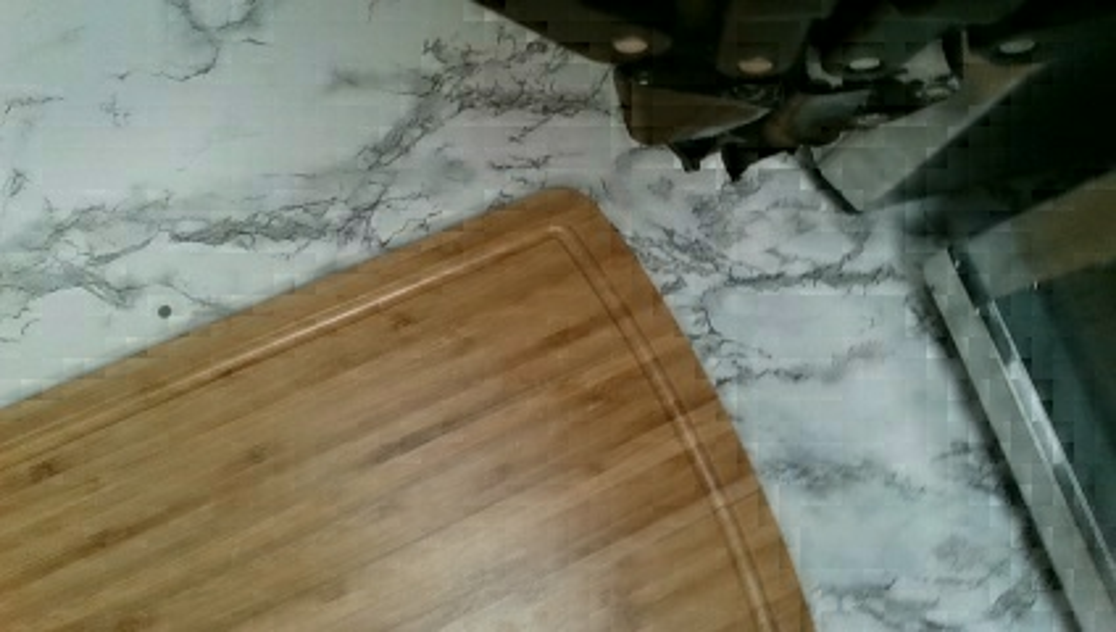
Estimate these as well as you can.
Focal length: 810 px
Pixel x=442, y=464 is 2cm above the counter.
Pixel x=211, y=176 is 0cm above the counter.
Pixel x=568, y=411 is 2cm above the counter.
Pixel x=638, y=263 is 2cm above the counter.
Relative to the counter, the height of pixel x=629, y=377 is 2cm.
